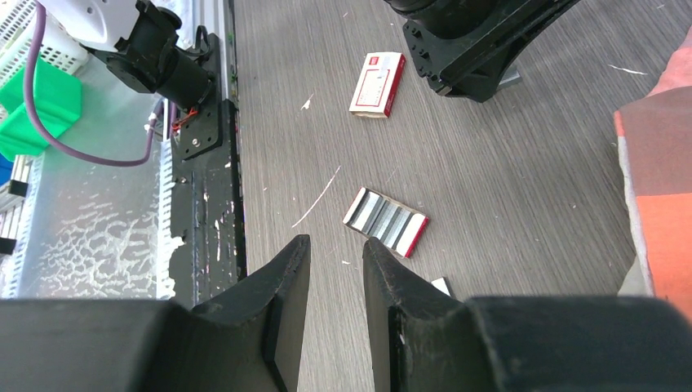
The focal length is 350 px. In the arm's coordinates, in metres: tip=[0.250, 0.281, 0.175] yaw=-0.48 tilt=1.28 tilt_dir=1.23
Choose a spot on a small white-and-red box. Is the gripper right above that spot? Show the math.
Small white-and-red box: at (383, 67)
Spot straight below the gripper: (421, 288)
Gap right in the image ≈ -0.015 m
Gap up in the image ≈ 0.218 m
Image right, in the arm's axes = (cos(yaw), sin(yaw)) = (cos(-0.48), sin(-0.48)) = (0.887, -0.462)
Image up, in the arm's axes = (-sin(yaw), cos(yaw)) = (0.462, 0.887)
Move = gap right * image right + gap up * image up = -0.015 * (0.887, -0.462) + 0.218 * (0.462, 0.887) = (0.087, 0.200) m
New position = tip + move = (0.250, 0.281) + (0.087, 0.200) = (0.337, 0.481) m
Distance to move = sqrt(0.087^2 + 0.200^2) = 0.218 m
Lined up (within 0.02 m)? 0.218 >= 0.02, so no
